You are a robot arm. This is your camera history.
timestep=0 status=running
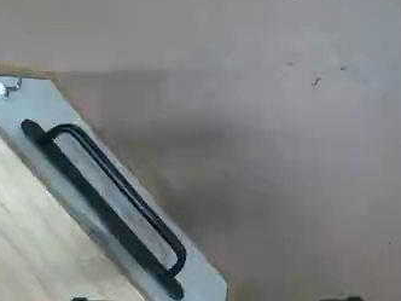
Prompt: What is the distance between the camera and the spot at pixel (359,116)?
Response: I'd estimate 539 millimeters.

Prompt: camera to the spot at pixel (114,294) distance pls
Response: The depth is 370 millimeters.

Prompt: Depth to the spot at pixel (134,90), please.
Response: I'd estimate 564 millimeters.

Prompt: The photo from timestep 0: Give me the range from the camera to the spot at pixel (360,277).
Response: 561 millimeters.

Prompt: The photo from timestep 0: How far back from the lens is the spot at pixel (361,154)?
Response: Maybe 544 millimeters.

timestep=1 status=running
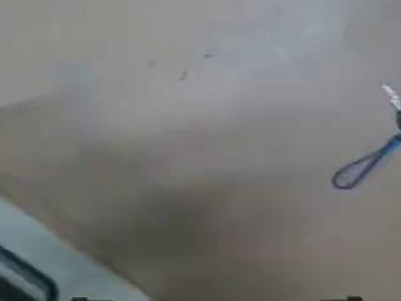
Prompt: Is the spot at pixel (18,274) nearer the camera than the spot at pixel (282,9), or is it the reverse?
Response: The spot at pixel (18,274) is closer.

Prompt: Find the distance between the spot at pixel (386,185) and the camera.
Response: About 527 millimeters from the camera.

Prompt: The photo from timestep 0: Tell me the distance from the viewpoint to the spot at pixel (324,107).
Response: Around 542 millimeters.

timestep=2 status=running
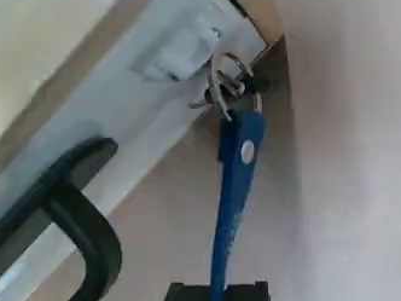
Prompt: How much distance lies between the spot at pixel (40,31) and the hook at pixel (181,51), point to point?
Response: Around 46 millimeters.

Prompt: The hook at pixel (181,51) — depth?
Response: It's 127 millimeters away.

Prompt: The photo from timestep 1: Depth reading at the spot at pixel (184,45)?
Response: Estimated at 527 millimeters.

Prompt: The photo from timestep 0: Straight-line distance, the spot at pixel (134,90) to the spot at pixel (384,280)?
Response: Looks like 385 millimeters.

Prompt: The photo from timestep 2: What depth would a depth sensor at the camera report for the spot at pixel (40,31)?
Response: About 88 millimeters.

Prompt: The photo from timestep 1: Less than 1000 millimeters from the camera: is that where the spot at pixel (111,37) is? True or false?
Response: True

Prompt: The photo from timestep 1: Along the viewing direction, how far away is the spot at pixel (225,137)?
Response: The depth is 538 millimeters.

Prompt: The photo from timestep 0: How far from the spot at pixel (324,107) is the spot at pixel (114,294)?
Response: That's roughly 319 millimeters.

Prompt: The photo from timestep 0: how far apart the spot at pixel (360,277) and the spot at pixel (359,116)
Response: 200 millimeters

